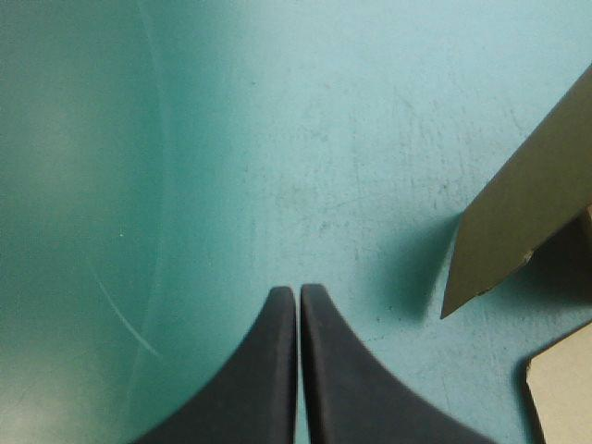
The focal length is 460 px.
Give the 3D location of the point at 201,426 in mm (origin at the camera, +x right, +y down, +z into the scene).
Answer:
(-12, 31, 62)

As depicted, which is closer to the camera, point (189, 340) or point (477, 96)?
point (189, 340)

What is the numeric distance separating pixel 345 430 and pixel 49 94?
401 millimetres

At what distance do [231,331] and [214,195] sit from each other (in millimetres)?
108

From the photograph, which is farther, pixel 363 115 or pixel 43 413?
pixel 363 115

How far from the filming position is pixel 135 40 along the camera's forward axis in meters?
0.413

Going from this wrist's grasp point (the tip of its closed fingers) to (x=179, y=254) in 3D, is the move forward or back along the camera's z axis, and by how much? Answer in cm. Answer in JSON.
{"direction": "forward", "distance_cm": 23.1}

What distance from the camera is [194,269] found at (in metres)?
0.349

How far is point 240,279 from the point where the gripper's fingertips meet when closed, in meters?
0.236

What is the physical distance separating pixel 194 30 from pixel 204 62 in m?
0.035

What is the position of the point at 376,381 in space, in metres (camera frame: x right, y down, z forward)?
(0.014, 0.030, 0.074)

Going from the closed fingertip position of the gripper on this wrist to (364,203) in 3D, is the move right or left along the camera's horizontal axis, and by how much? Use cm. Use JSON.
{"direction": "right", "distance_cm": 6.0}

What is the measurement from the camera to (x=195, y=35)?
424mm

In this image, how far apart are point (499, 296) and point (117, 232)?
30.5 cm

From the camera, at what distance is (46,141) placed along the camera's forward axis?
368mm

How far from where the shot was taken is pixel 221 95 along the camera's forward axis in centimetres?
40.6

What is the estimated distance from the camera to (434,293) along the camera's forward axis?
36.6 cm

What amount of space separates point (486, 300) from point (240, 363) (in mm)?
336

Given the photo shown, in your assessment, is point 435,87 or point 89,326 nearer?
point 89,326

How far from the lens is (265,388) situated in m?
0.072

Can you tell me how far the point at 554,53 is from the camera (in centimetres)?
47.2

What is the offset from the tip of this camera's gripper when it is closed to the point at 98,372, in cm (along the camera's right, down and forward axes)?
(-13.3, 8.8, 19.5)

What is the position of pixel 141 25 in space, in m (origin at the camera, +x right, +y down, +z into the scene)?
(-0.137, -0.157, 0.419)

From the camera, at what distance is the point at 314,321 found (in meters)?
0.095

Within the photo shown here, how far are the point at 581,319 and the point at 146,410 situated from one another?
338 mm
